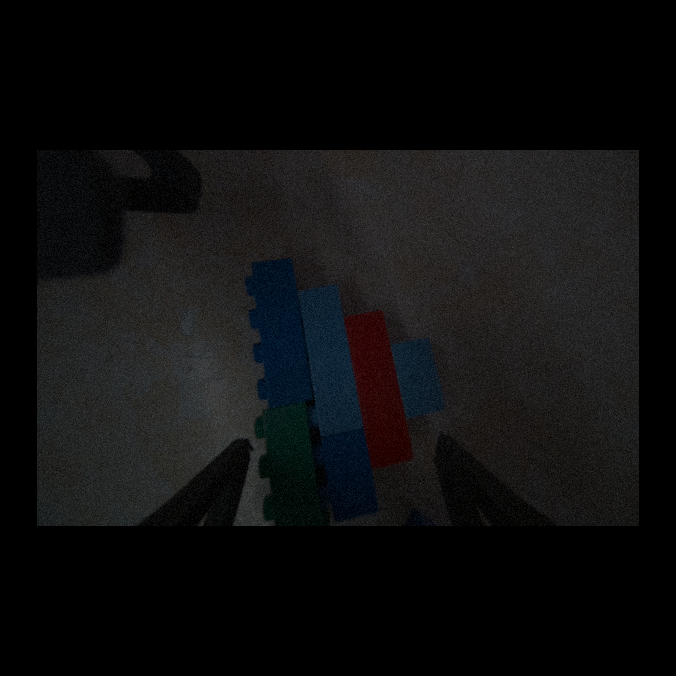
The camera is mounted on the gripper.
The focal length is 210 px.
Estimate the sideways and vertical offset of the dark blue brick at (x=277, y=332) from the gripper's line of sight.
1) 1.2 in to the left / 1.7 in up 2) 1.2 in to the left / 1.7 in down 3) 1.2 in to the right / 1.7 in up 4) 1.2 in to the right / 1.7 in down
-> 1
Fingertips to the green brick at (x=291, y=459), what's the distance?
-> 0.9 in
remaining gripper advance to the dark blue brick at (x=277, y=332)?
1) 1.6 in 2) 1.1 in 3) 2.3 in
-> 2
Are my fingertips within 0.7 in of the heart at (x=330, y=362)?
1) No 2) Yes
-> 1
